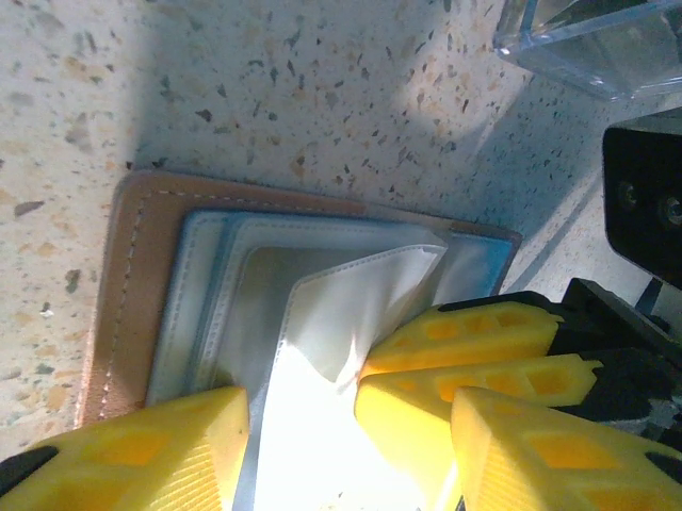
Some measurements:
[request] Using depth, how far is the surface at x=617, y=20 from the surface at x=79, y=97? Answer in m.
[reply] 0.117 metres.
[request] Using depth, how far is the surface at x=450, y=475 from the surface at x=334, y=29? Answer in m.
[reply] 0.104 metres.
[request] Using depth, how far is the surface at x=578, y=257 from the surface at x=18, y=118? Answer in m.
[reply] 0.285 metres.
[request] Who's closer to the camera, the surface at x=334, y=29 or the surface at x=468, y=344?
[reply] The surface at x=334, y=29.
[request] In this picture, how far from the camera is the surface at x=617, y=20? Answer in m.
[reply] 0.100 metres.
